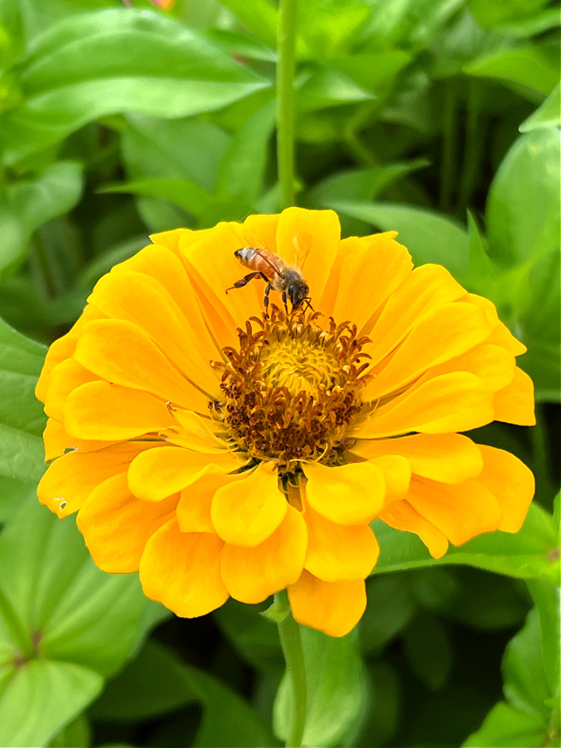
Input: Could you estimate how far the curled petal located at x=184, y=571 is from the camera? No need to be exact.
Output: Depth: 14 cm.
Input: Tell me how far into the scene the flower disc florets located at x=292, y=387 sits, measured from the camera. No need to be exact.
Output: I'd estimate 17 cm.
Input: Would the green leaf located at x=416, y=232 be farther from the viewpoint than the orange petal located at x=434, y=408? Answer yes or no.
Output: Yes
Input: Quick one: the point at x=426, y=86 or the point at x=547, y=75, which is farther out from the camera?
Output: The point at x=426, y=86, I'd say.
